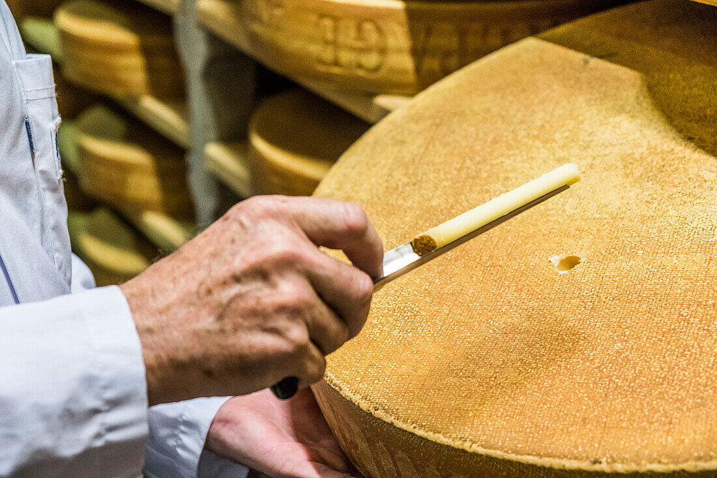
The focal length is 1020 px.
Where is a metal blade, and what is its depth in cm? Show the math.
Pixel: (412, 259)
Edge pixels: (373, 280), (568, 188)
Size in the image = √((568 - 373)² + (280 - 188)²) = 216 px
Physical size ≈ 10.0 cm
Distance from the camera = focal length × physical size / size in the image = 1020 × 10.0 / 216 = 47.2 cm
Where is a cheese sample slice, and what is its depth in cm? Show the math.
Pixel: (495, 209)
Edge pixels: (413, 248), (579, 169)
Size in the image = √((579 - 413)² + (248 - 169)²) = 184 px
Physical size ≈ 8.8 cm
Distance from the camera = focal length × physical size / size in the image = 1020 × 8.8 / 184 = 48.8 cm
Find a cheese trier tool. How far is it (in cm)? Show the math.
Pixel: (463, 234)
Edge pixels: (271, 387), (572, 163)
Size in the image = √((572 - 271)² + (387 - 163)²) = 375 px
Physical size ≈ 17.7 cm
Distance from the camera = focal length × physical size / size in the image = 1020 × 17.7 / 375 = 48.1 cm
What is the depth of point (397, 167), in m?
0.633
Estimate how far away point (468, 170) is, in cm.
61.0
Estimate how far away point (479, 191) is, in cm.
59.0
